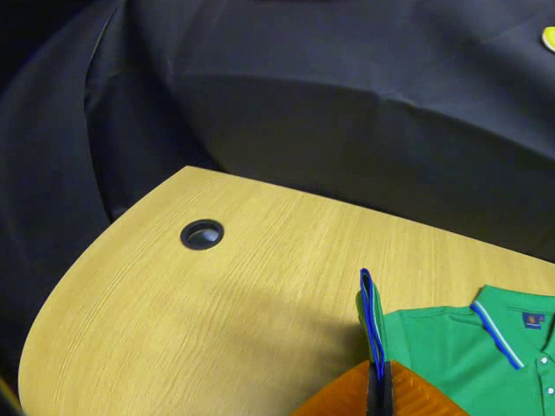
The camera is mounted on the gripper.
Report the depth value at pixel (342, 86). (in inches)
Pixel (342, 86) has a depth from the camera of 12.0 inches.
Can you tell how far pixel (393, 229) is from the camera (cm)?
The distance from the camera to pixel (393, 229) is 34.7 centimetres.
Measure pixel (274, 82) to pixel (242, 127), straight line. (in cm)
The distance separating pixel (274, 82) and pixel (242, 127) is roughly 8.6 centimetres.
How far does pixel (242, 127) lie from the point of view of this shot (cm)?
Along the camera's viewing axis, pixel (242, 127) is 38.9 centimetres out.
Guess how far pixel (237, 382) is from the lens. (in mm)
The depth of pixel (237, 382) is 179 millimetres.
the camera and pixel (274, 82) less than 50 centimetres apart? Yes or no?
Yes
